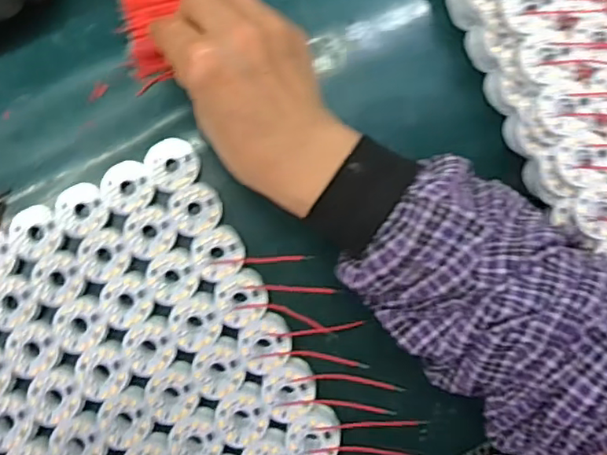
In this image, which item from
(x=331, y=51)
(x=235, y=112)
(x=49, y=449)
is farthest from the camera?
(x=331, y=51)

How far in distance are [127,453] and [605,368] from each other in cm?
25.4

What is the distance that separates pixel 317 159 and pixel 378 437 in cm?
17.9

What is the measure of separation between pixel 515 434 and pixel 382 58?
23.8 cm

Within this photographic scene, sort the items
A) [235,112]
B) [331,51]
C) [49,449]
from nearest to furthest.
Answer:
[235,112]
[49,449]
[331,51]

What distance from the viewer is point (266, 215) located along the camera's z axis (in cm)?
37.2

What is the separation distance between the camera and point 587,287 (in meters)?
0.30

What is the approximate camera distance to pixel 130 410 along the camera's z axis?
1.137 feet

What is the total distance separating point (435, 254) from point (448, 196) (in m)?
0.03

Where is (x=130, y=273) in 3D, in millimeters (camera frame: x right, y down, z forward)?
(-106, 28, 353)

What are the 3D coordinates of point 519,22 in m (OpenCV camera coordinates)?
(0.122, -0.118, 0.346)

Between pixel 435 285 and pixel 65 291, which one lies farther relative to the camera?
pixel 65 291

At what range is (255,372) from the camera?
0.36 m

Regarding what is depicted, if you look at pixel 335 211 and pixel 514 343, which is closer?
pixel 514 343

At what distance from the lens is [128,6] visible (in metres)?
0.35

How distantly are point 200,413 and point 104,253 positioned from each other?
112mm

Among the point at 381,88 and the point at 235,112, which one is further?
the point at 381,88

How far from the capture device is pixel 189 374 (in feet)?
1.15

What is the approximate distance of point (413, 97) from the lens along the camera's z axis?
40.1 cm

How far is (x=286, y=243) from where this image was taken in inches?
14.69

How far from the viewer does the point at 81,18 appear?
36.2 centimetres

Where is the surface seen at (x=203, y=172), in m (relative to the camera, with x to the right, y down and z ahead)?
(-0.064, -0.035, 0.365)

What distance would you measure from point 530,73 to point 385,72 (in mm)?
91
